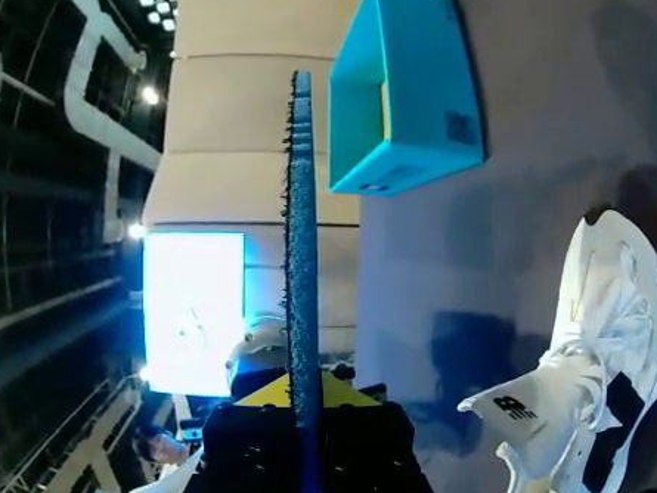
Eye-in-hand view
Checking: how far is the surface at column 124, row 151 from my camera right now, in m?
around 4.841 m
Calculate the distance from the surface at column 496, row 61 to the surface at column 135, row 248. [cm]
around 649.1 cm
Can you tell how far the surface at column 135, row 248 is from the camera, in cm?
around 535.8 cm
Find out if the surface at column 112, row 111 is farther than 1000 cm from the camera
no
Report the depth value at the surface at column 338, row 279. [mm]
around 2080 mm
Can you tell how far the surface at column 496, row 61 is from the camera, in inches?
around 12.2 in
